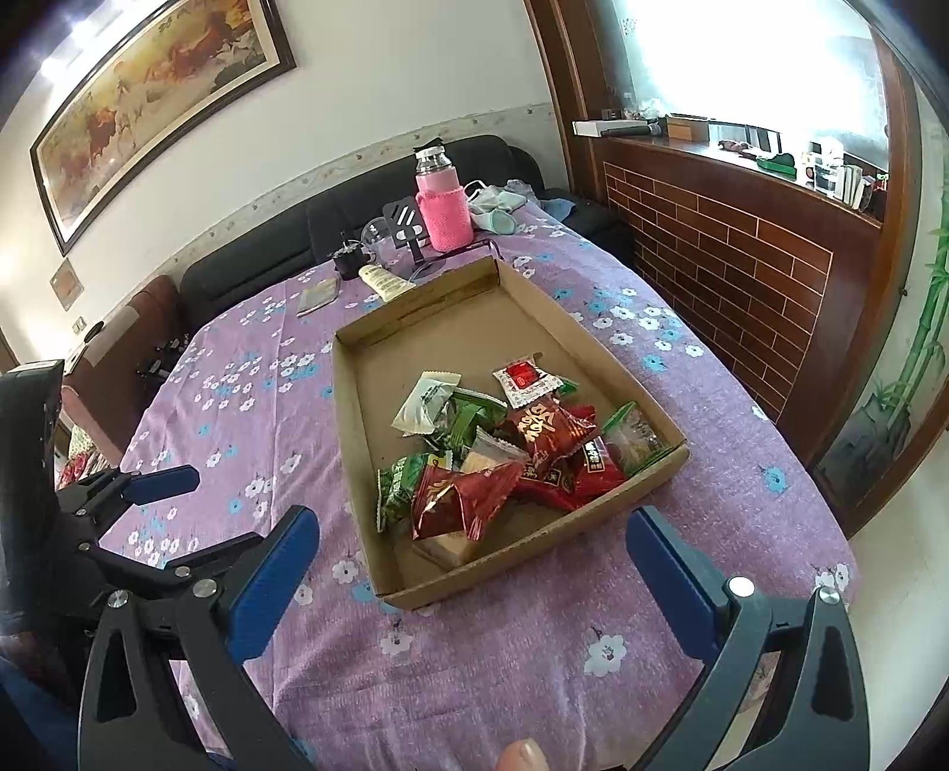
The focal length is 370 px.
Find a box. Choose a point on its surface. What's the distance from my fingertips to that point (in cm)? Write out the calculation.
Where the fingertips would meet: at (476, 501), depth ≈ 12.9 cm
Box: at (479, 316), depth ≈ 38.7 cm
Ahead = object depth - fingertip depth = 38.7 - 12.9 = 25.8 cm
Right of the fingertips ≈ 0.6 cm
Down from the fingertips ≈ -12.7 cm
Distance = √(ahead² + right² + down²) = √(25.8² + 0.6² + (-12.7)²) = 28.8 cm
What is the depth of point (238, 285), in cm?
146.0
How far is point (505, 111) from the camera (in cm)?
140.2
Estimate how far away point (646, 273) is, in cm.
113.0
